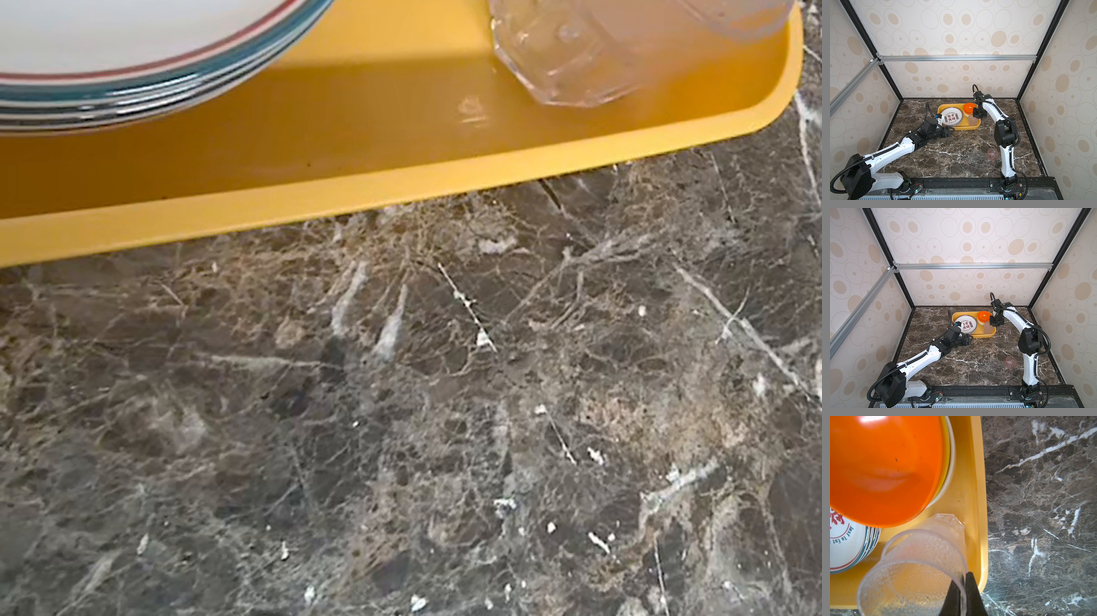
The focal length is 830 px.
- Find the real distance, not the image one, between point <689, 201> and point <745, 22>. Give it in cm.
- about 11.1 centimeters
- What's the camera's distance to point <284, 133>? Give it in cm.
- about 26.5 centimeters
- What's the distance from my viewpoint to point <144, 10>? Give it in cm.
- about 21.9 centimeters
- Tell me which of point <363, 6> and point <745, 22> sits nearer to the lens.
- point <745, 22>
